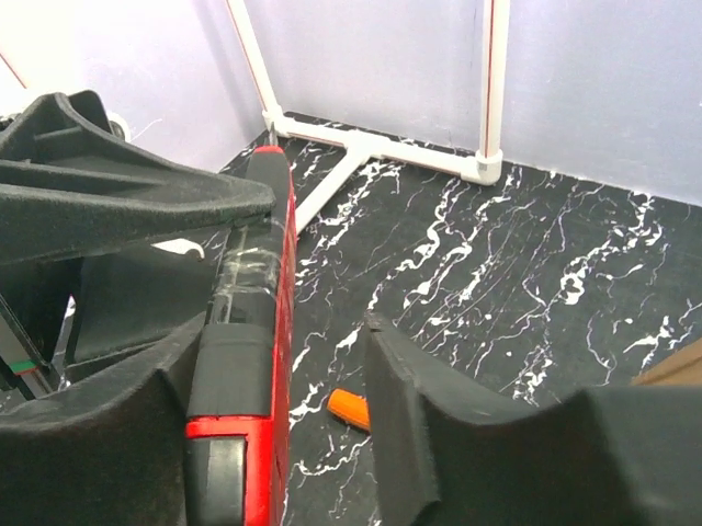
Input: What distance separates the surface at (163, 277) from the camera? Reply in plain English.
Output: 6.6 inches.
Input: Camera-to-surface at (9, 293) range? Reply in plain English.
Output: The camera is 5.0 inches from the surface at (9, 293).
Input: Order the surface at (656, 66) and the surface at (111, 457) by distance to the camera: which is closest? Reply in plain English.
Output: It looks like the surface at (111, 457) is nearer.
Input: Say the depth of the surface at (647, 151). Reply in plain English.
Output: Roughly 23.1 inches from the viewpoint.
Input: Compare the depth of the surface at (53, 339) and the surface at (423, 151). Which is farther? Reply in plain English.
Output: Looks like the surface at (423, 151).
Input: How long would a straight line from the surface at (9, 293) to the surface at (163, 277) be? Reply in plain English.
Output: approx 2.0 inches
